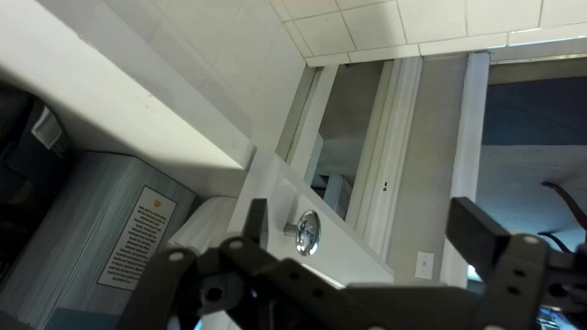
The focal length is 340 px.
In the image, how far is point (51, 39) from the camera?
139 mm

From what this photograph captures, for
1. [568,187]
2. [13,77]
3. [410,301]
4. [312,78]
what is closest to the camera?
[410,301]

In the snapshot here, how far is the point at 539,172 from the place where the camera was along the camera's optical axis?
8.875 feet

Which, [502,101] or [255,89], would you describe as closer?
[255,89]

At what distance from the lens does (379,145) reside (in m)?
1.73

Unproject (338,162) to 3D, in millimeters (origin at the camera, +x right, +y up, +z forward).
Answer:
(443, 50, 3544)

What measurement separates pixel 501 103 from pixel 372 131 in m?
0.97

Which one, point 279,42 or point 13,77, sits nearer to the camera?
point 13,77

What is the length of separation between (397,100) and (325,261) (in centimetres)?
164.8

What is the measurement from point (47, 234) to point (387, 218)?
147.3cm

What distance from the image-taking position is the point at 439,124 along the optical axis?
1729 mm

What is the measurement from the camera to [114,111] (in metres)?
0.19

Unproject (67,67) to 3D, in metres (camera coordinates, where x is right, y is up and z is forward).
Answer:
(-0.107, 0.047, 0.157)

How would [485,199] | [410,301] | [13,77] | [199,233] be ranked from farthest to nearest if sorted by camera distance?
[485,199] > [199,233] > [13,77] > [410,301]

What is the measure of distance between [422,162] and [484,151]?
1338mm

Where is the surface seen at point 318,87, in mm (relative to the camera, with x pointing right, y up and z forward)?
(57, 209, 878)

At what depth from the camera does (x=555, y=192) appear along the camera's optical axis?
2.90 metres

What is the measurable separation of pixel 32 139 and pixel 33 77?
0.05 metres

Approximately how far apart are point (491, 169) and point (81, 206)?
10.498 feet

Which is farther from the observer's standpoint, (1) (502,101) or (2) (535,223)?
(2) (535,223)

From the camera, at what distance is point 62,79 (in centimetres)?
17.2

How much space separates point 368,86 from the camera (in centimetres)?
232.3

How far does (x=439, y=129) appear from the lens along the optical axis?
5.637 feet
